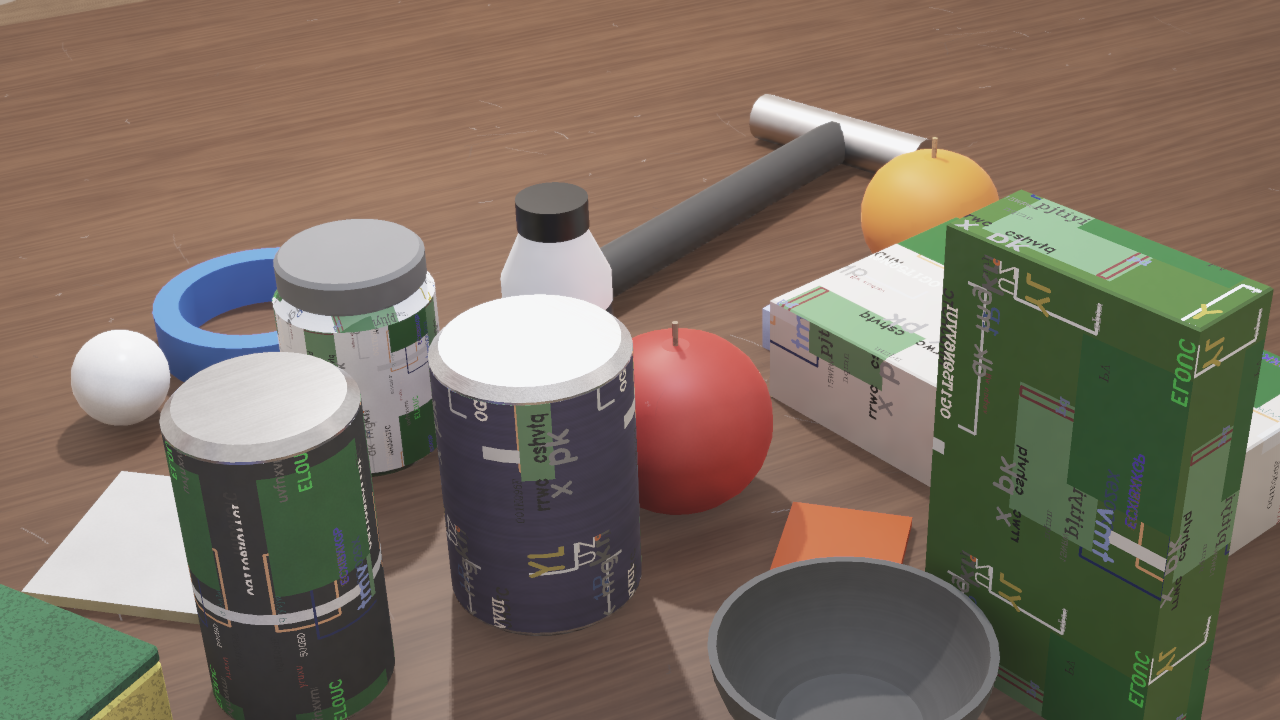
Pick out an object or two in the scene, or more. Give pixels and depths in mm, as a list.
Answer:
- ball (120, 377): 786 mm
- box (1090, 454): 565 mm

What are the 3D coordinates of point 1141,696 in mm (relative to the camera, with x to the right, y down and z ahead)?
(163, 110, 587)

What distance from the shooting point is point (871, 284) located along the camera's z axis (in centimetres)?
79.9

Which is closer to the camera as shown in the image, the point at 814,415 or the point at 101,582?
the point at 101,582

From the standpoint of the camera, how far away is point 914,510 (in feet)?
2.419

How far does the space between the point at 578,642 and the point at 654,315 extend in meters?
0.248

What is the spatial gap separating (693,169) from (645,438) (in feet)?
1.176

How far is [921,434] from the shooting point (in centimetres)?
74.2

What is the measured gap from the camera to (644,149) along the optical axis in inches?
41.47

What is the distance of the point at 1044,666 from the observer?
2.027 feet

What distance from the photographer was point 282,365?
2.013 ft

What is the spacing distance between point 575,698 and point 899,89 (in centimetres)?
58.5

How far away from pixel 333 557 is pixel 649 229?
1.151ft

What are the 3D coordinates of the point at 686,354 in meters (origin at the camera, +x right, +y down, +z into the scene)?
(0.018, -0.002, 0.710)

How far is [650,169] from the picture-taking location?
1.029 meters

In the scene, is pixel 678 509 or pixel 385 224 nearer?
pixel 678 509

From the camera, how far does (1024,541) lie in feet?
1.978

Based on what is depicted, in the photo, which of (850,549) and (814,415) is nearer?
(850,549)
